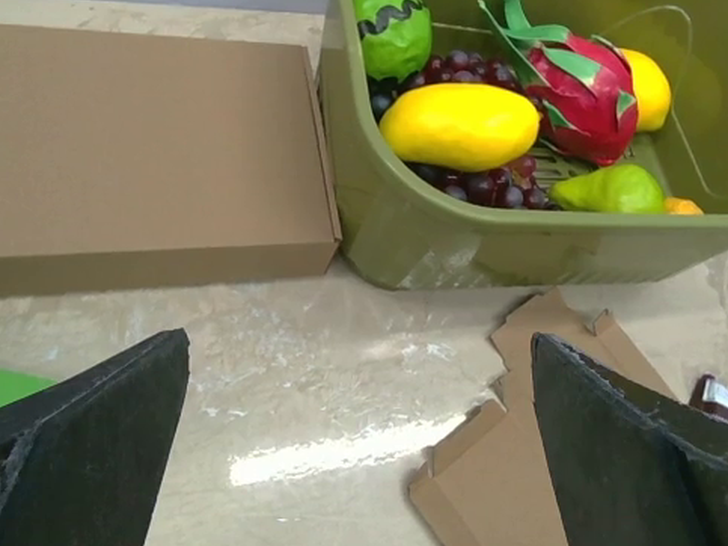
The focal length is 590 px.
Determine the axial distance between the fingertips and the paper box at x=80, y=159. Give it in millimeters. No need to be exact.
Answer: 214 mm
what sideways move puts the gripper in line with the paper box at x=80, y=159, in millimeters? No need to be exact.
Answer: 190 mm left
